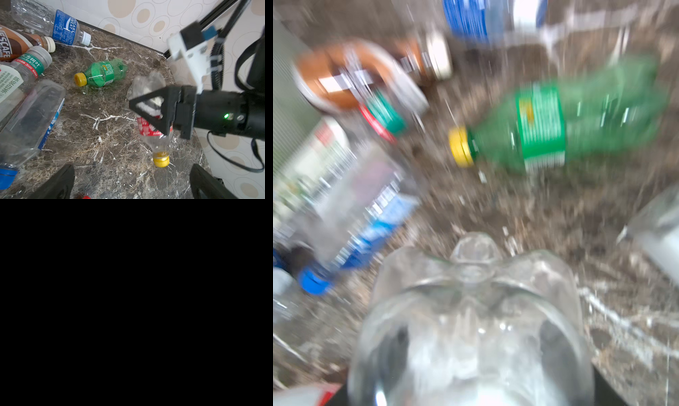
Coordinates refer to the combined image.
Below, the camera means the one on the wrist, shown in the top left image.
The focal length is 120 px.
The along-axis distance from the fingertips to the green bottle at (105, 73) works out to 24 centimetres.
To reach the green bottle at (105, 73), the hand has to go left.
